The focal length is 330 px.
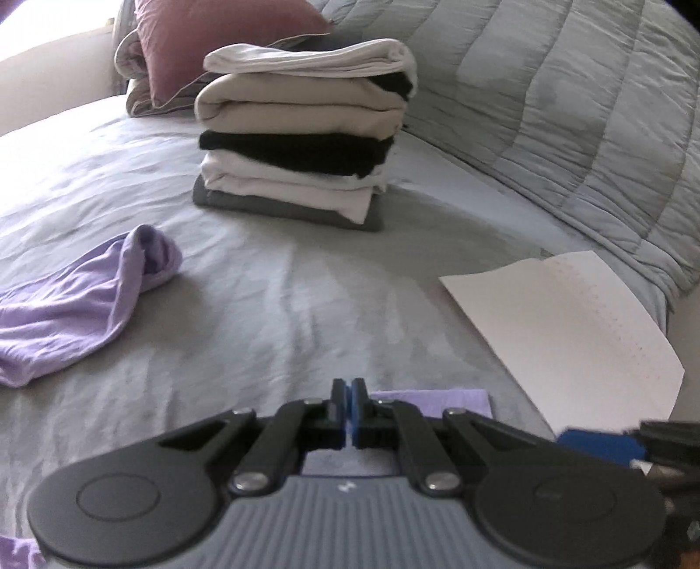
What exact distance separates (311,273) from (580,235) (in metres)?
0.41

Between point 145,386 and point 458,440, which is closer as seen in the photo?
point 458,440

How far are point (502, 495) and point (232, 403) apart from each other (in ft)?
0.45

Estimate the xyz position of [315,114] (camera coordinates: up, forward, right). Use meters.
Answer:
(0.162, 0.238, -0.027)

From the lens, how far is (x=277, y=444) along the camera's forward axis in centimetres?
7.7

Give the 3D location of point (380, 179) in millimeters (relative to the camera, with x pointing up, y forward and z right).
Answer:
(119, 285, 31)

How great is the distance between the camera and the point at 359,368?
18.8 cm

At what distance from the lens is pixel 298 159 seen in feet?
0.85

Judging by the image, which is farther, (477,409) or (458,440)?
(477,409)

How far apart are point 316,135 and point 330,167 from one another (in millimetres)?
31

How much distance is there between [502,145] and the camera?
0.47m

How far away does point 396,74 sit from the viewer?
0.21 metres

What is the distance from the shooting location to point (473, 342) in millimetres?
217

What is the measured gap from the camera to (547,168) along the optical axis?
0.42 metres

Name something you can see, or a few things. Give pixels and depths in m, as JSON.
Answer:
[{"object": "bed", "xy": [271, 307], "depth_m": 0.213}]

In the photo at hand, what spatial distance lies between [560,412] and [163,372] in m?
0.25

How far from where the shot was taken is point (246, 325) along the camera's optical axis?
0.20m

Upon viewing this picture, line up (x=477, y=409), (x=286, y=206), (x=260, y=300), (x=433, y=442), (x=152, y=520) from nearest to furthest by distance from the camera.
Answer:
(x=152, y=520), (x=433, y=442), (x=477, y=409), (x=260, y=300), (x=286, y=206)
